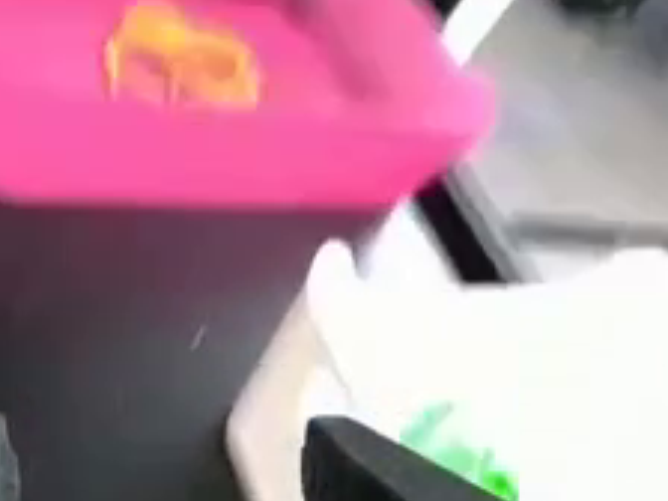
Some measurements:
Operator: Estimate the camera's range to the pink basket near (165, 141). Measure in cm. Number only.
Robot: 39.9
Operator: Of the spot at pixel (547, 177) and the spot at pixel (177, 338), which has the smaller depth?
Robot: spot at pixel (177, 338)
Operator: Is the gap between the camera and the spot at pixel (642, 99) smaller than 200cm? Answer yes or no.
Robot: No
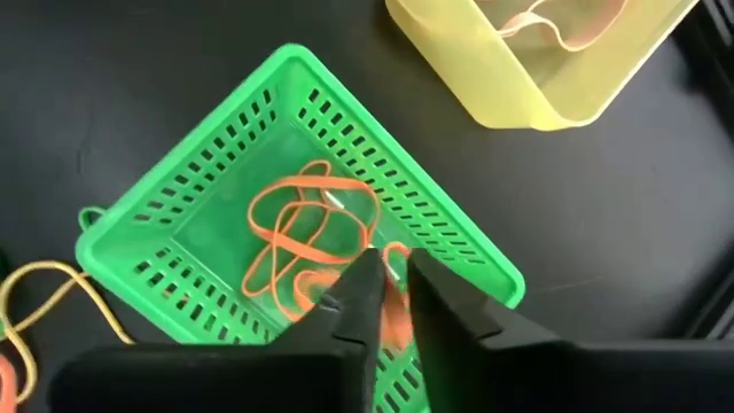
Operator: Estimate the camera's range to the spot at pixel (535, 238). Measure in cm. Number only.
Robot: 24.3
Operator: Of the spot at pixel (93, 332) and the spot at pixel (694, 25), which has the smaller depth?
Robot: spot at pixel (93, 332)
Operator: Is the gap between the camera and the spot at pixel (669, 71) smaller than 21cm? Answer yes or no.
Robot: No
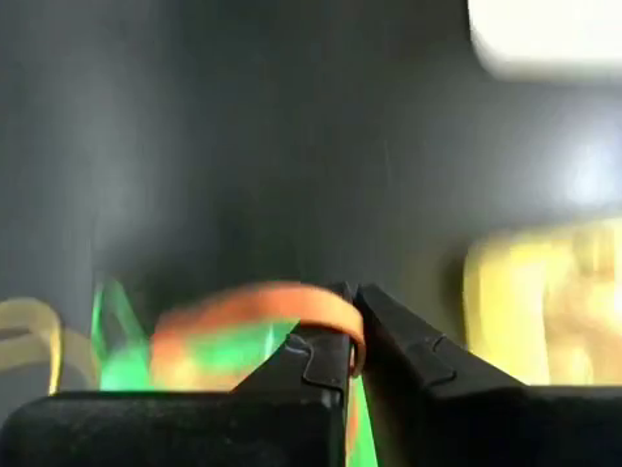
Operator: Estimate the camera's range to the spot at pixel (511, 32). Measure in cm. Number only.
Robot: 24.6
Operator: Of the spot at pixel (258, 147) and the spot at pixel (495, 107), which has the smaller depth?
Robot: spot at pixel (258, 147)
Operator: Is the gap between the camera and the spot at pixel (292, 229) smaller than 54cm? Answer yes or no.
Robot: Yes
